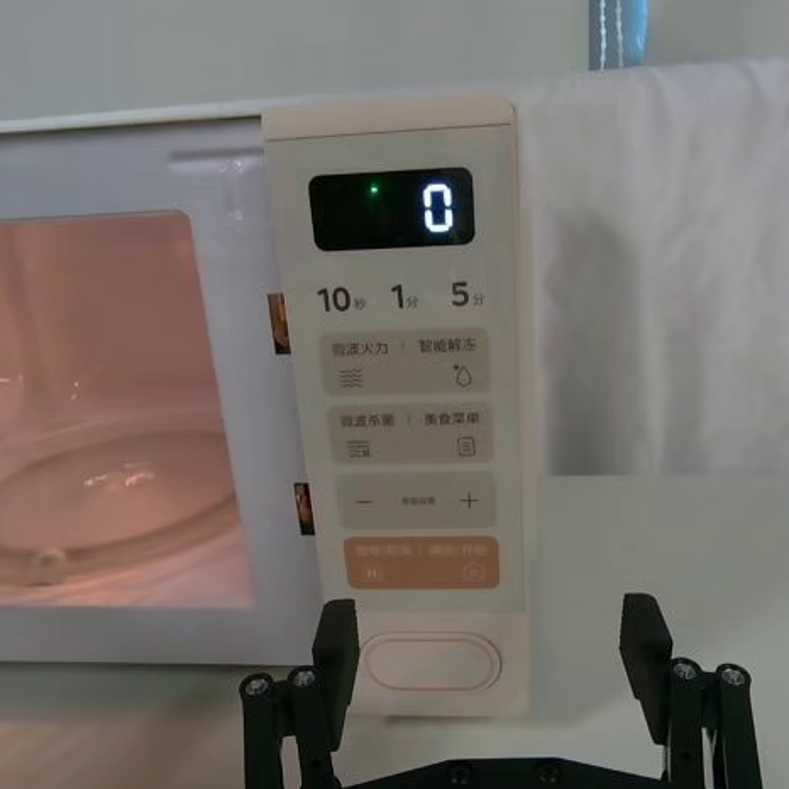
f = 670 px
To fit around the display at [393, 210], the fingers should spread 0.024m.
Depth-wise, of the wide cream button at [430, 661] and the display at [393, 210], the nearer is the display.
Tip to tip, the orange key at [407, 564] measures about 0.059m.
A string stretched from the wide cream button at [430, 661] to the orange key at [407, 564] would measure 0.046m.
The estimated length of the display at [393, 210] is 0.053m.
